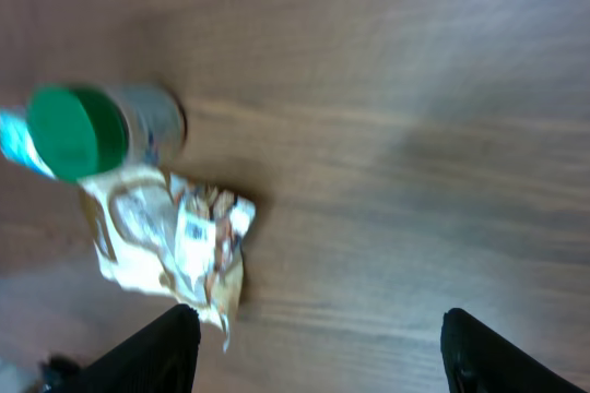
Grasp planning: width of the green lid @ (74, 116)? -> 6.5 cm
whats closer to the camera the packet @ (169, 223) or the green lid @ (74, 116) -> the green lid
